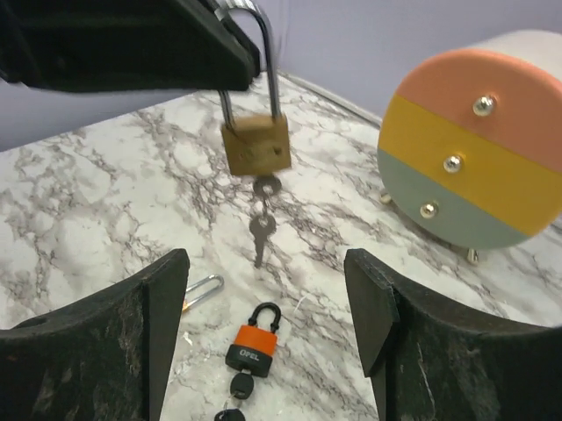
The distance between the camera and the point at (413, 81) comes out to 41.1 cm.
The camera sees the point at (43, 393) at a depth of 5.8 cm.
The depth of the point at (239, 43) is 12.9 cm.
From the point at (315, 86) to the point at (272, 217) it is 45.1 cm.
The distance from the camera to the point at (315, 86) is 82.6 cm.
